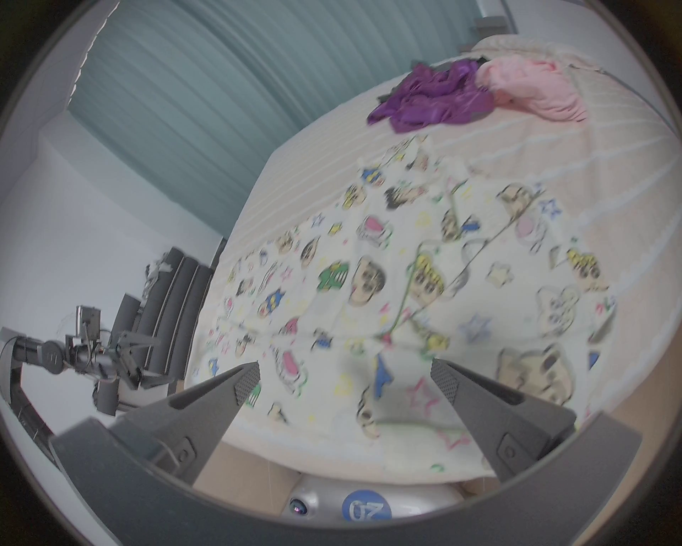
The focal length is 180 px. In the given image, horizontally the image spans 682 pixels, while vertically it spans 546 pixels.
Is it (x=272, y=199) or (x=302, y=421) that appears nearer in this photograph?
(x=302, y=421)

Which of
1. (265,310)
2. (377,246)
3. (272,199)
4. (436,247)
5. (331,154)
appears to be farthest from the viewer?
(272,199)

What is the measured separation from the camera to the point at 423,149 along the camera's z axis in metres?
0.232

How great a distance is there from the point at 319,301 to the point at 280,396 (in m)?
0.119

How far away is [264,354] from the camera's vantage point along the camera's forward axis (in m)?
0.215

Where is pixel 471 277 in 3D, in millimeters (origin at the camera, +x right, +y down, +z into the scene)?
(118, 4, 146)

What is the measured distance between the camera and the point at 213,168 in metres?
1.377

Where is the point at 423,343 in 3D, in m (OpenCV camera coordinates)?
(0.068, 0.058, 0.139)

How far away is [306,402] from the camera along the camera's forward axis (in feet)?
0.518

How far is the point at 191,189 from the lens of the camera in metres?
1.482

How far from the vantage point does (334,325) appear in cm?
19.3

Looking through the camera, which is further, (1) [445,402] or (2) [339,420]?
(2) [339,420]

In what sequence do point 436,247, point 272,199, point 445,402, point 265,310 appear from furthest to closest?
point 272,199 → point 265,310 → point 436,247 → point 445,402

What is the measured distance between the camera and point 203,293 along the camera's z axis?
1.601 metres

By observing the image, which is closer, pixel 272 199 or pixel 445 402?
pixel 445 402

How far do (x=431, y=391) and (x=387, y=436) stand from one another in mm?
50

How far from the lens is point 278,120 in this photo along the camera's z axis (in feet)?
3.725

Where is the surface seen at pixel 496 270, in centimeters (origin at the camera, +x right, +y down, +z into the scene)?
(13.9, -0.3, 13.4)

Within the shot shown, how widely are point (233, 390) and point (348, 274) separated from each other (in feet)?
0.557

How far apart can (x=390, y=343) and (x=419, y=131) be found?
1.322 ft

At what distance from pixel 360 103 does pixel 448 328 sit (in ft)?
3.265

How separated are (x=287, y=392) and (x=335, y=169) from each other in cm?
43.4

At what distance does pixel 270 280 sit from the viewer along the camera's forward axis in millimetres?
313
